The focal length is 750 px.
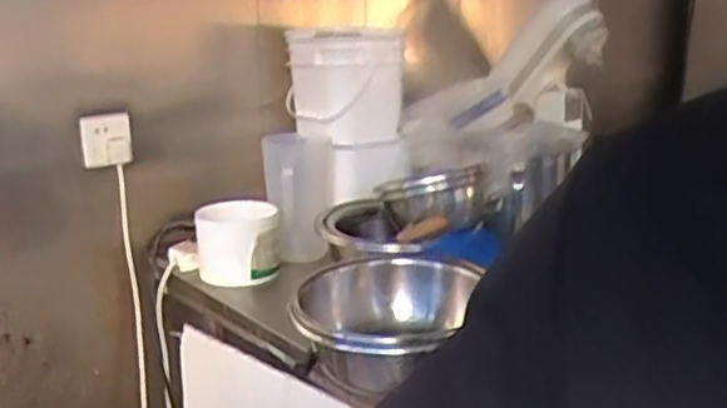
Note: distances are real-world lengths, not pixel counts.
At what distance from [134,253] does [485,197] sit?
2.302ft

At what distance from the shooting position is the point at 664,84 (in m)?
2.34

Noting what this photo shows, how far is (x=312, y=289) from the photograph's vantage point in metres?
1.04

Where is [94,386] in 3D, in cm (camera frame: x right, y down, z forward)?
(-53.2, 36.1, 148.9)

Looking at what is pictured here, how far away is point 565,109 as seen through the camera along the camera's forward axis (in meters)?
1.93

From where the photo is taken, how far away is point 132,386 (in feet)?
5.07

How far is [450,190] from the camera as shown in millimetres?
1258

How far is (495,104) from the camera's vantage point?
5.896ft

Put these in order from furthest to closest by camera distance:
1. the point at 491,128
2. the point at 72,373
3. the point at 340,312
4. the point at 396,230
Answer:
the point at 491,128
the point at 72,373
the point at 396,230
the point at 340,312

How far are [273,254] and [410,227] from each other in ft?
0.92

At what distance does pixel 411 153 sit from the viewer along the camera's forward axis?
5.307ft

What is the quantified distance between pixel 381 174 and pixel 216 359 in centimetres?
52.8

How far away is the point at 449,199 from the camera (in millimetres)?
1262

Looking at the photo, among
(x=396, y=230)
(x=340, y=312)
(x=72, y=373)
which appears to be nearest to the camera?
(x=340, y=312)

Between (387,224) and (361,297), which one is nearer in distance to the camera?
(361,297)

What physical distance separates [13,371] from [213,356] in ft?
1.31

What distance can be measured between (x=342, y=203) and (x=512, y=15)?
900mm

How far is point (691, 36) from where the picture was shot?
238.4cm

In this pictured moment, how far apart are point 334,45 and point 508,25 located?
29.58 inches

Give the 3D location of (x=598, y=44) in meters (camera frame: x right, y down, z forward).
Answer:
(0.575, -0.391, 1.842)

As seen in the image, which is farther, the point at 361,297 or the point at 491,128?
the point at 491,128

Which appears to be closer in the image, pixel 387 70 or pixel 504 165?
pixel 504 165

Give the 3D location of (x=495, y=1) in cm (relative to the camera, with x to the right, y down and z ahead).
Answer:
(36.0, -55.0, 204.7)
